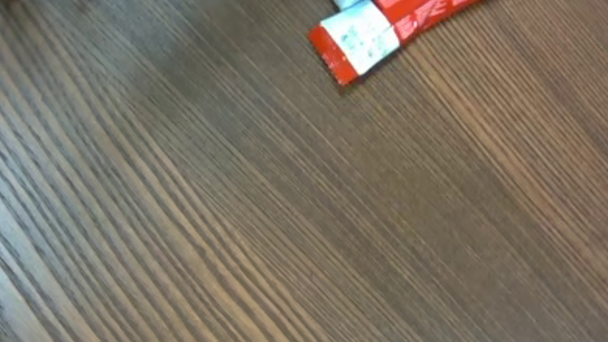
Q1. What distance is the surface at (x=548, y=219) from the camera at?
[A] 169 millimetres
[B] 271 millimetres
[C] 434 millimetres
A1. B

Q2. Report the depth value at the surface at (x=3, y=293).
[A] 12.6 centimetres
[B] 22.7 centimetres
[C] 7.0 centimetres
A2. B

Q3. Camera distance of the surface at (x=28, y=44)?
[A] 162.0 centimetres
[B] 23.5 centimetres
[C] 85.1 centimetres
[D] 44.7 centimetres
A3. B

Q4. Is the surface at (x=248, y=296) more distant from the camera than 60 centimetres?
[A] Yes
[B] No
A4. B

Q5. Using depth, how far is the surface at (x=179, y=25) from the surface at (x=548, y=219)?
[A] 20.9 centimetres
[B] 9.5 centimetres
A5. A

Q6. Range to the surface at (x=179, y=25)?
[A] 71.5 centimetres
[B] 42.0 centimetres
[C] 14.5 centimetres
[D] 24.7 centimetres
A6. D

